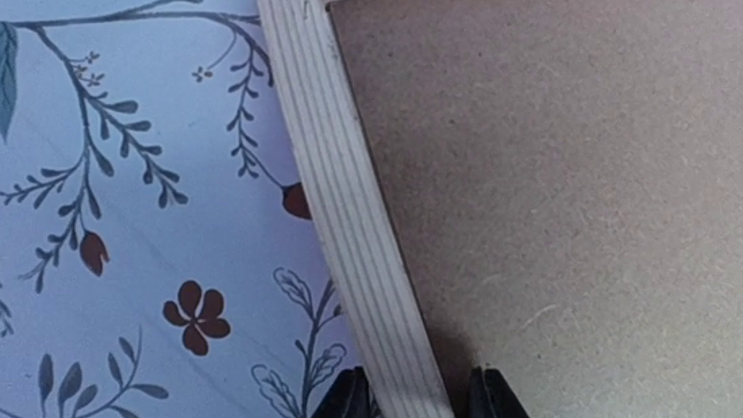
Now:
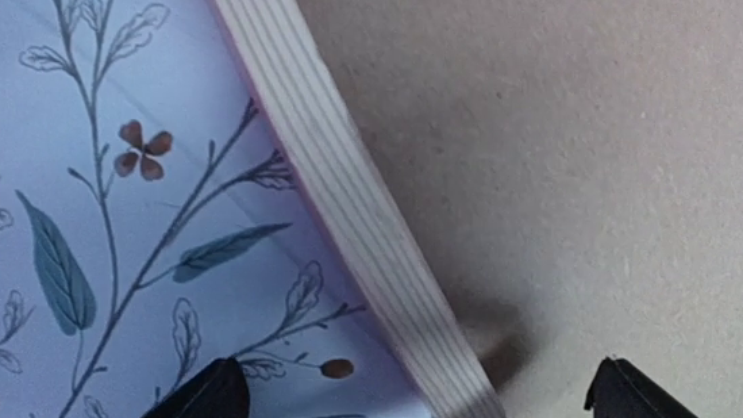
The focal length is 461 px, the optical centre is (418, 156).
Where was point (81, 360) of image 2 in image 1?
out of view
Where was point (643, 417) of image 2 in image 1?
on the gripper
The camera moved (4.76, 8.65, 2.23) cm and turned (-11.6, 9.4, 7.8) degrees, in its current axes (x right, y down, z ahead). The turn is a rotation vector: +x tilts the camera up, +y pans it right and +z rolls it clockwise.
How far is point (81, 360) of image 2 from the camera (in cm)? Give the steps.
Match in image 1: out of view, so can't triangulate
Estimated depth ≈ 8.2 cm
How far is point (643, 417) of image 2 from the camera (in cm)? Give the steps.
Match in image 1: it moves with the camera, so can't triangulate
Estimated depth ≈ 6.9 cm
